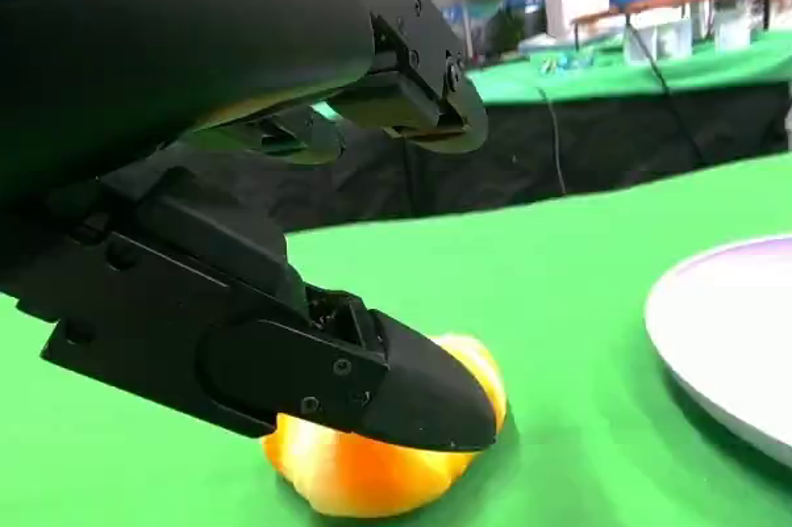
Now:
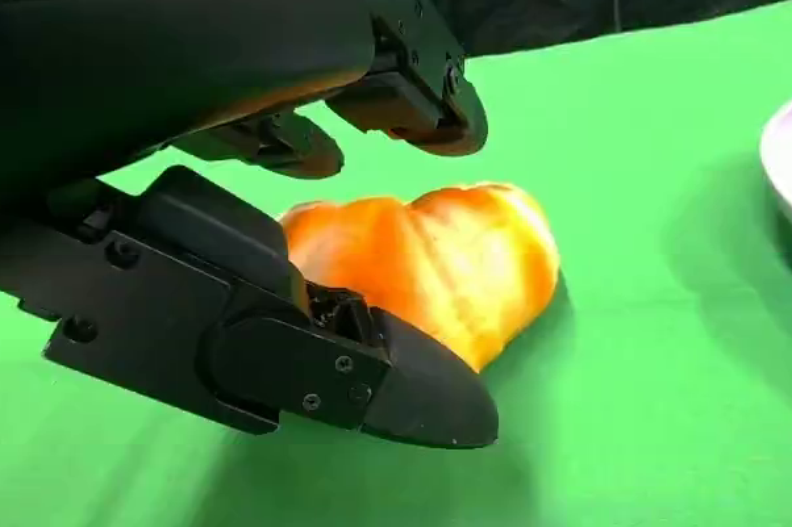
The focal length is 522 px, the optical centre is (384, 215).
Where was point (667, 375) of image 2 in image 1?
[586, 485]
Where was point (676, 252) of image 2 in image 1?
[595, 389]
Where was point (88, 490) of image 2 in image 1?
out of view
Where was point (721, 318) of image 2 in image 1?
[625, 441]
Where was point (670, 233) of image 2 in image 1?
[591, 373]
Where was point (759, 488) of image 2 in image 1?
out of view
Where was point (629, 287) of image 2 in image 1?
[560, 417]
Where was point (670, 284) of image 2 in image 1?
[590, 415]
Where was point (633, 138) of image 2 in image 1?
[565, 293]
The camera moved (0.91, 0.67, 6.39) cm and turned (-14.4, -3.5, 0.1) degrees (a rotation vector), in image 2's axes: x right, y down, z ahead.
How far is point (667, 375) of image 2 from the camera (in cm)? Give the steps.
In image 1: (586, 485)
Lens distortion: small
With the camera's turn undone = (586, 485) rotated by (14.4, 3.5, -0.1) degrees = (604, 339)
Shift in x = 604 − 667 = -63 px
Pixels from centre = 604 − 384 = 220 px
Depth = (focal length × move right − pixels from centre × move ahead) ÷ shift = (522 × 0.91 − 220 × 6.39) ÷ (-63) = (475.02 − 1405.8) ÷ (-63) = -930.78 ÷ (-63) = 14.8 cm
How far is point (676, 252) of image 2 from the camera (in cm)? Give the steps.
In image 1: (595, 389)
Lens distortion: small
With the camera's turn undone = (595, 389) rotated by (14.4, 3.5, -0.1) degrees = (622, 254)
Shift in x = 622 − 676 = -54 px
Pixels from centre = 622 − 384 = 238 px
Depth = (focal length × move right − pixels from centre × move ahead) ÷ shift = (522 × 0.91 − 238 × 6.39) ÷ (-54) = (475.02 − 1520.82) ÷ (-54) = -1045.8 ÷ (-54) = 19.4 cm
